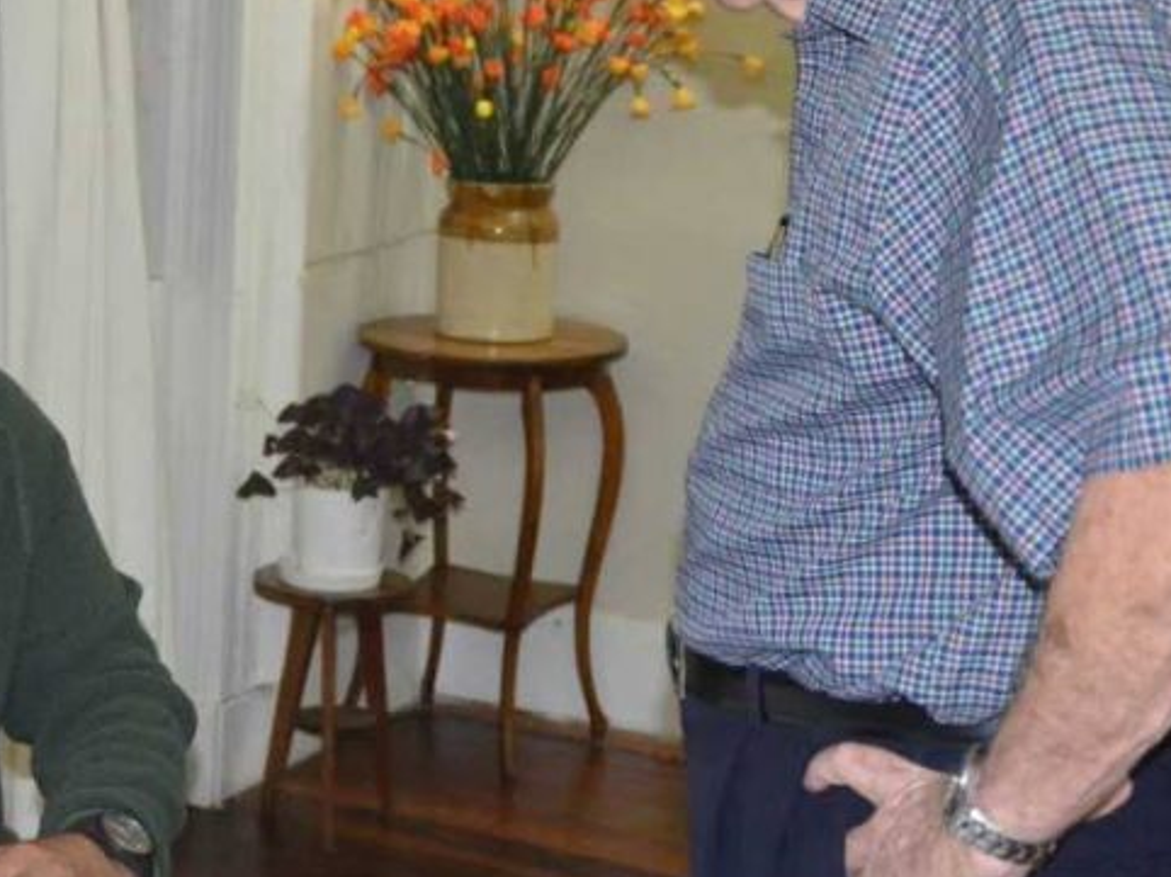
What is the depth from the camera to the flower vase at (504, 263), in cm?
422.3
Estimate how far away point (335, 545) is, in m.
3.938
